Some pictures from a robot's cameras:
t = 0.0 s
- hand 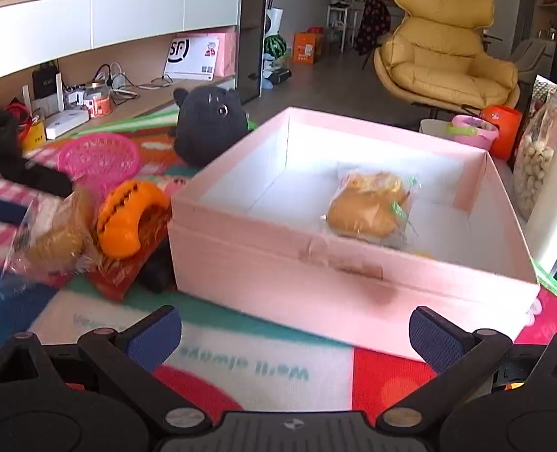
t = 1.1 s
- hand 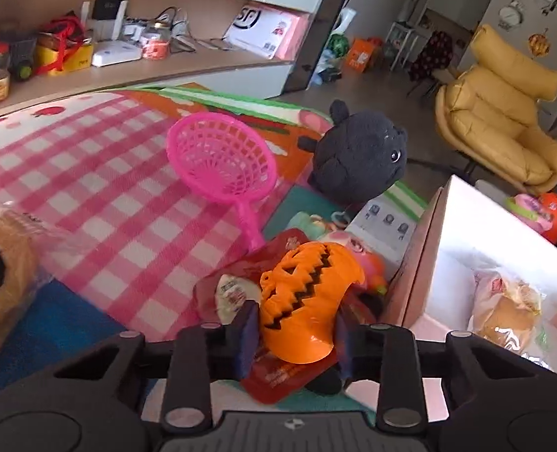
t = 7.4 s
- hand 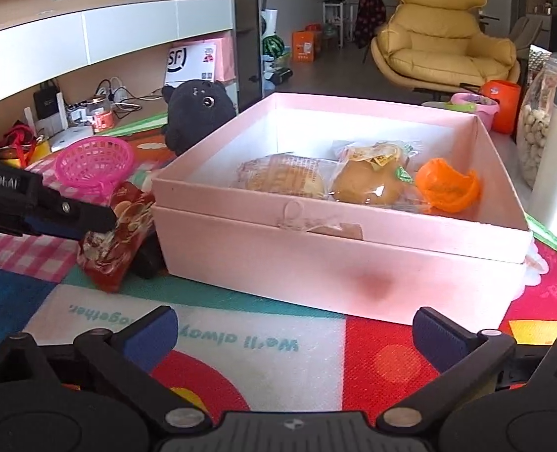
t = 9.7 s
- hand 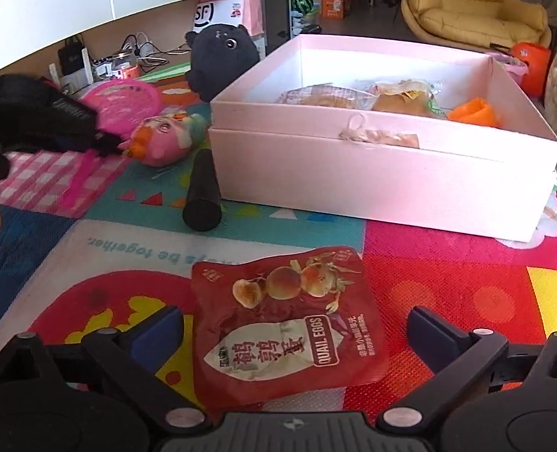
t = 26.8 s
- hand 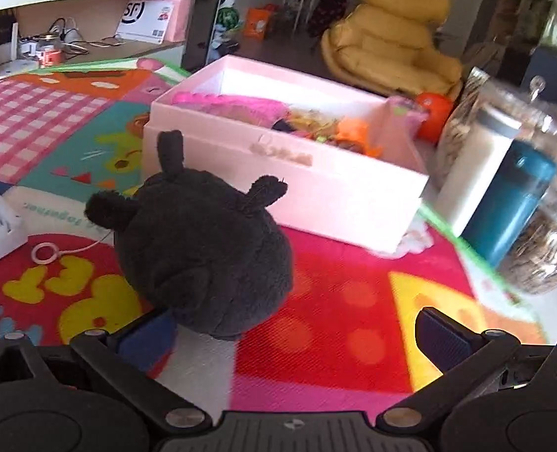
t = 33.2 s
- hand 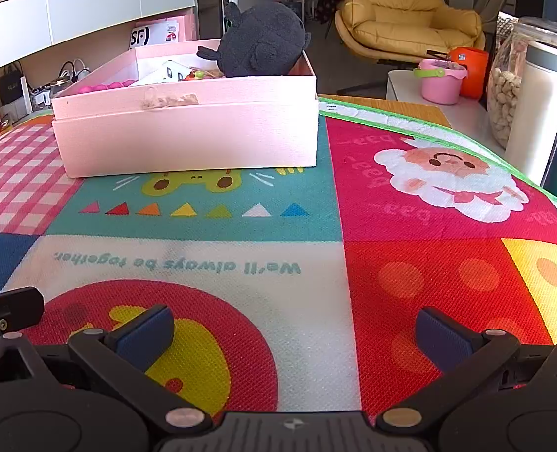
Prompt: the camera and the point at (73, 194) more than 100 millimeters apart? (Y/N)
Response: Y

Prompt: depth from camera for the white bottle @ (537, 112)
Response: 367 millimeters

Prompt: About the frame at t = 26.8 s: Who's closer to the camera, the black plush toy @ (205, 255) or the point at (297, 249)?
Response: The black plush toy @ (205, 255)

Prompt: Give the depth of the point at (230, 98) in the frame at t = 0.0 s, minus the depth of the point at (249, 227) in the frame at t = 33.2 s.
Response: 122 millimeters

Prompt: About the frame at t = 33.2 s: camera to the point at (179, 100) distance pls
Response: 230 millimeters

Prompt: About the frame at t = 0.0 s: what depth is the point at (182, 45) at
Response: 1808 millimeters

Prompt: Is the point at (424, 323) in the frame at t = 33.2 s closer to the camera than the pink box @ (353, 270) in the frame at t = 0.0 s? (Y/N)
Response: Y

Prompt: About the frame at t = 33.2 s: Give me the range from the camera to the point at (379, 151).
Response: 284 millimeters

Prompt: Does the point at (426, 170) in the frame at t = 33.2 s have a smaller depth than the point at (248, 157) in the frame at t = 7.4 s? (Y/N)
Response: Y

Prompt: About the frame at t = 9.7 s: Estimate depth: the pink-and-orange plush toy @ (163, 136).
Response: 255 millimeters

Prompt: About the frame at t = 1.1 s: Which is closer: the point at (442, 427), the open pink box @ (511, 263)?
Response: The point at (442, 427)

